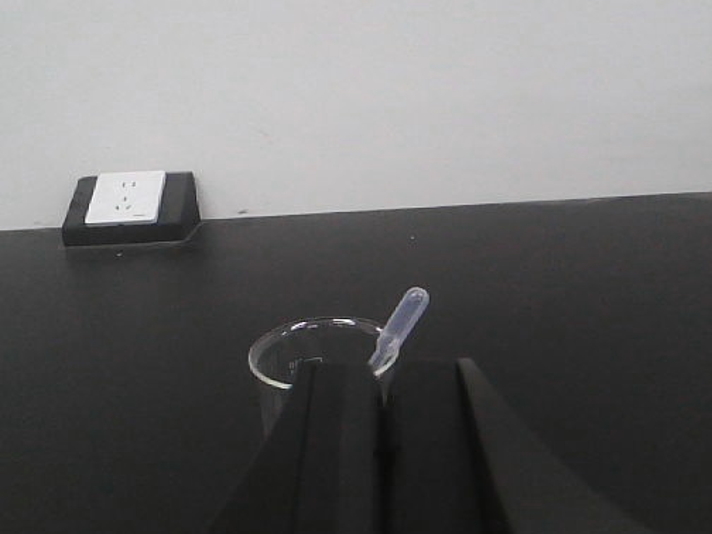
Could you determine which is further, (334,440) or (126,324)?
(126,324)

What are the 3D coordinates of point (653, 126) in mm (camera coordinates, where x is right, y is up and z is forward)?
(382, 180, 877)

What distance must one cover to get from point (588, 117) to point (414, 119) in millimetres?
222

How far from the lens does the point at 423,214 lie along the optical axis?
88.8 centimetres

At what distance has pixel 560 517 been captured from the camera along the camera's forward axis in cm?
7.5

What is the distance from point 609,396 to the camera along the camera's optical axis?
0.458 m

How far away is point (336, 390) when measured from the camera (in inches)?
4.22

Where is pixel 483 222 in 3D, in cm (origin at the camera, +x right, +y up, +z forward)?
(15.4, 5.3, 83.1)

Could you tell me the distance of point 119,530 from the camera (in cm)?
37.5

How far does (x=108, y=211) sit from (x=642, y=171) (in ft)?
2.226

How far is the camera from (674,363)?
19.41 inches

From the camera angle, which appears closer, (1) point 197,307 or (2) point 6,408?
(2) point 6,408

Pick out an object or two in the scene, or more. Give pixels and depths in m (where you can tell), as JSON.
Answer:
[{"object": "transparent chemical", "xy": [286, 370]}, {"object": "dropper", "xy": [404, 321], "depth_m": 0.336}, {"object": "white socket", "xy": [125, 198], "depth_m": 0.875}]

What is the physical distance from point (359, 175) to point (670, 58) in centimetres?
41.6

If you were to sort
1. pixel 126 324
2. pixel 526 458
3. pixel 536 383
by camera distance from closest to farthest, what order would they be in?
pixel 526 458 → pixel 536 383 → pixel 126 324

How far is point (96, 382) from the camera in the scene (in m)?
0.531

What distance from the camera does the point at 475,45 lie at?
847mm

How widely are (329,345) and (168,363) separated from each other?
21.0cm
